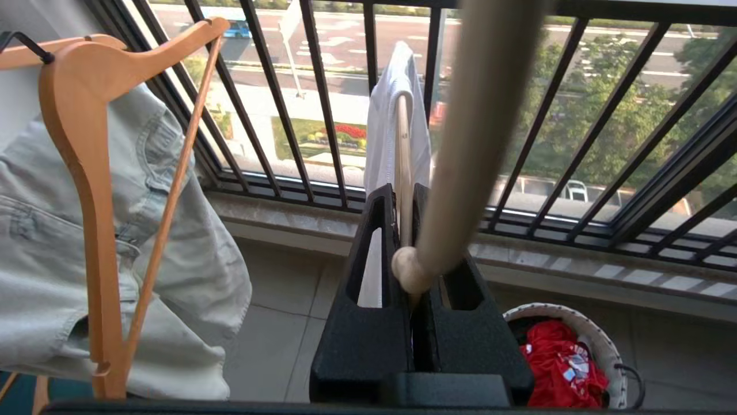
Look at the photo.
What distance is the spot at pixel [514, 320] from the camera at? Tell me briefly.
Approximately 0.960m.
